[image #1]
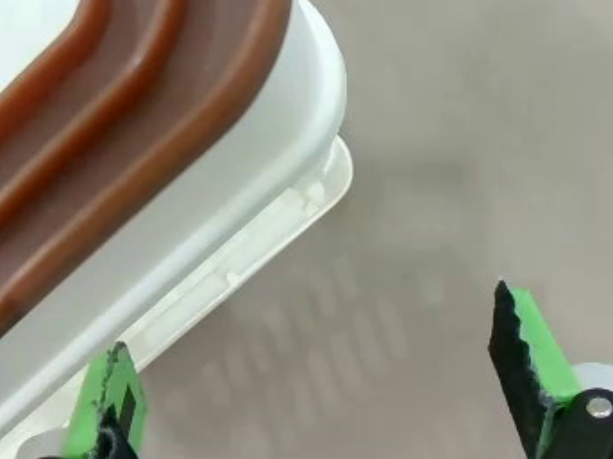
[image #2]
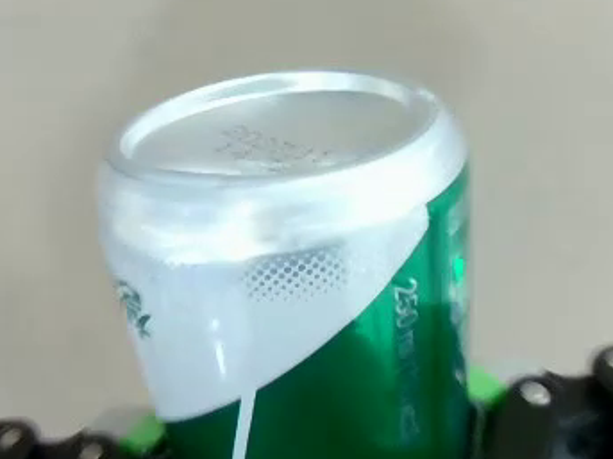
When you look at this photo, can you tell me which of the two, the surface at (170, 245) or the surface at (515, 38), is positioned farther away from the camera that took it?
The surface at (515, 38).
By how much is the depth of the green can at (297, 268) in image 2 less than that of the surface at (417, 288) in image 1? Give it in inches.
6.2 inches.
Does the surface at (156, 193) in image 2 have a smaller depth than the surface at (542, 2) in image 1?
Yes.
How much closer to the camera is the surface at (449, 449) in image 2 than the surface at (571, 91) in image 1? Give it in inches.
5.2 inches.
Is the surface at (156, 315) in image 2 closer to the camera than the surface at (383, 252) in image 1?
Yes.
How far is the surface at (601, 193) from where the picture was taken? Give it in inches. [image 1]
~9.3 inches.
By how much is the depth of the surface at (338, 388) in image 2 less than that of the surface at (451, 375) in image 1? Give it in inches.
5.9 inches.
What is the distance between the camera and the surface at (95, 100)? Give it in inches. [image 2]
~7.5 inches.
